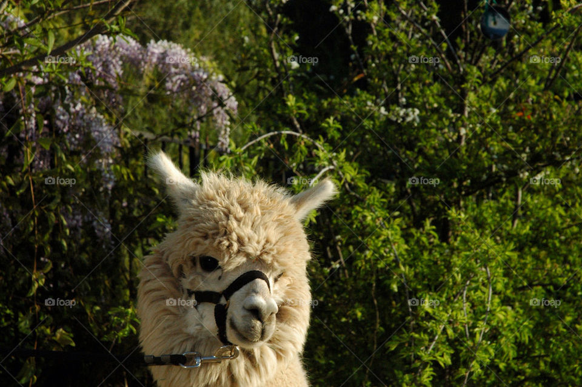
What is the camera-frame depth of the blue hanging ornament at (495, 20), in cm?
812.5
